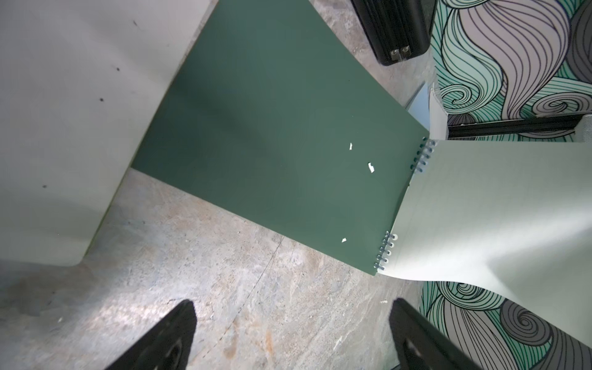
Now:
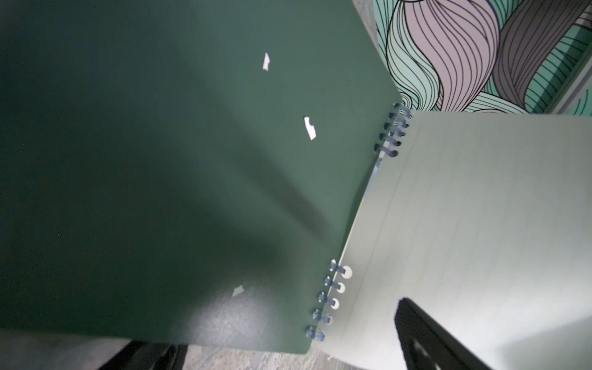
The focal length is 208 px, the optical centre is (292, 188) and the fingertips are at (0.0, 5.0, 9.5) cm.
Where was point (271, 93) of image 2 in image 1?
[345, 158]
